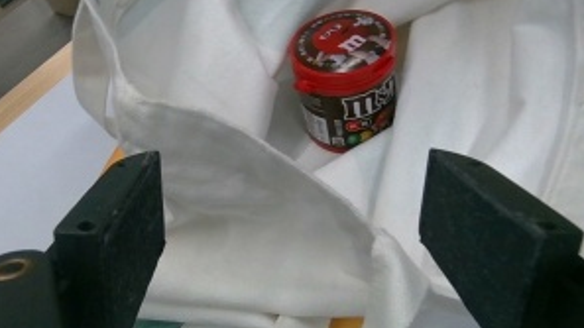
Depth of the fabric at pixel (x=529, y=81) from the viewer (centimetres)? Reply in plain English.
In this image, the depth of the fabric at pixel (x=529, y=81) is roughly 22.6 centimetres.

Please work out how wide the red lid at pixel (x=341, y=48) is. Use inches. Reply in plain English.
The physical width of the red lid at pixel (x=341, y=48) comes out to 2.4 inches.

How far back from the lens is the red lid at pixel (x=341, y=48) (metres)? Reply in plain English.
Along the camera's viewing axis, the red lid at pixel (x=341, y=48) is 0.253 metres out.

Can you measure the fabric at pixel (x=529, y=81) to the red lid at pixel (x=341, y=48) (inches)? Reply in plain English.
The direct distance between the fabric at pixel (x=529, y=81) and the red lid at pixel (x=341, y=48) works out to 4.0 inches.

